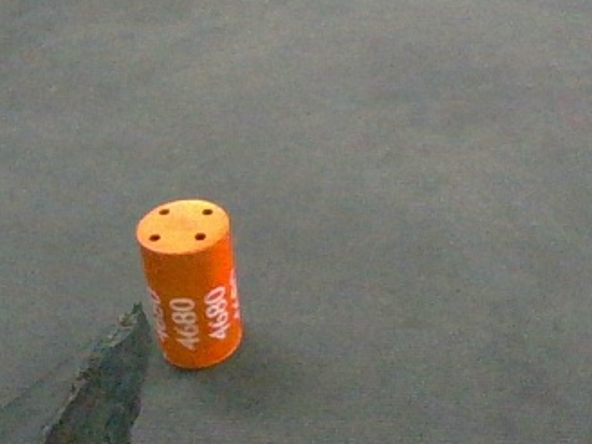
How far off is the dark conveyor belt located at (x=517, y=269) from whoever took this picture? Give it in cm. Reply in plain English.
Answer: In camera coordinates, the dark conveyor belt located at (x=517, y=269) has a depth of 46.8cm.
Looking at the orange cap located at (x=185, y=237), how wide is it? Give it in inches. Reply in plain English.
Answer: A grasp on the orange cap located at (x=185, y=237) requires a jaw opening of about 1.7in.
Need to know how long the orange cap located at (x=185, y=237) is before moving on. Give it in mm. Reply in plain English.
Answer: The longest visible dimension of the orange cap located at (x=185, y=237) is 89mm.
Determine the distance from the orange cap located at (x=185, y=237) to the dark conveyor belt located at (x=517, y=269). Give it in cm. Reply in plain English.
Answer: The straight-line distance between the orange cap located at (x=185, y=237) and the dark conveyor belt located at (x=517, y=269) is 22.0cm.
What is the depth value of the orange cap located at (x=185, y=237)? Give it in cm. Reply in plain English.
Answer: The orange cap located at (x=185, y=237) has a depth from the camera of 35.4cm.
